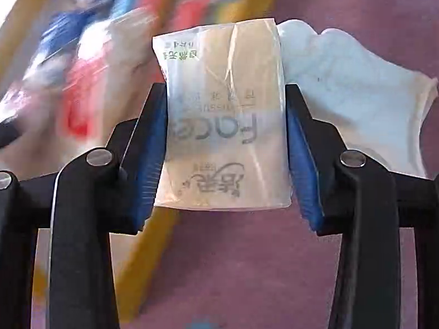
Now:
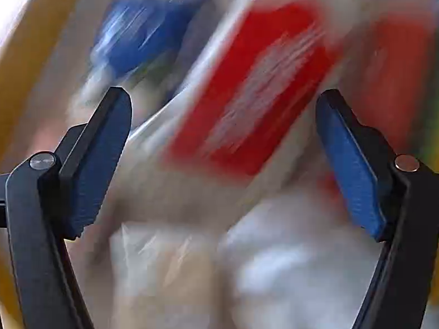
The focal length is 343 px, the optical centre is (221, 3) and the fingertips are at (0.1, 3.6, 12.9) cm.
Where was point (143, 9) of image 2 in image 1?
[70, 14]
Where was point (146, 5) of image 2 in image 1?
[72, 11]
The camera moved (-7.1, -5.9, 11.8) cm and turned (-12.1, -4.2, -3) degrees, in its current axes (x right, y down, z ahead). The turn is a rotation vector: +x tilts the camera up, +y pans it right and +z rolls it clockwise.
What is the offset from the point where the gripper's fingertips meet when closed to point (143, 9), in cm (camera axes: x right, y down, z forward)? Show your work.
In image 1: (70, 14)
Lens distortion: large, but it mostly cancels out here
Without the rotation = (70, 14) rotated by (12.1, 4.2, 3) degrees = (98, -66)
Shift in y = -66 - 9 = -75 px
Pixels from centre = -66 - 3 = -69 px
Depth = (focal length * move down - pixels from centre * move ahead) / shift = (343 * (-5.9) - (-69) * 11.8) / (-75) = (-2023.7 - (-814.2)) / (-75) = -1209.5 / (-75) = 16.1 cm
Right of the camera = (x - centre x) * depth / focal length = (143 - 221) * 16.1 / 343 = -3.7 cm
Down from the camera = (y - centre y) * depth / focal length = (9 - 3) * 16.1 / 343 = 0.3 cm
From the fingertips = (right, down, depth) - fingertips = (-3.7, 0.3, 16.1) - (0.1, 3.6, 12.9) = (-3.8, -3.3, 3.2) cm
Would the fingertips close on that exact spot? no
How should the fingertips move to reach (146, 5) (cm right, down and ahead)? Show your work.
In image 1: (72, 11)
Lens distortion: large, but it mostly cancels out here
Without the rotation = (72, 11) rotated by (12.1, 4.2, 3) degrees = (100, -69)
Shift in y = -69 - 5 = -74 px
Pixels from centre = -69 - 3 = -72 px
Depth = (focal length * move down - pixels from centre * move ahead) / shift = (343 * (-5.9) - (-72) * 11.8) / (-74) = (-2023.7 - (-849.6)) / (-74) = -1174.1 / (-74) = 15.9 cm
Right of the camera = (x - centre x) * depth / focal length = (146 - 221) * 15.9 / 343 = -3.5 cm
Down from the camera = (y - centre y) * depth / focal length = (5 - 3) * 15.9 / 343 = 0.1 cm
From the fingertips = (right, down, depth) - fingertips = (-3.5, 0.1, 15.9) - (0.1, 3.6, 12.9) = (-3.6, -3.5, 3.0) cm
Would the fingertips close on that exact spot? no
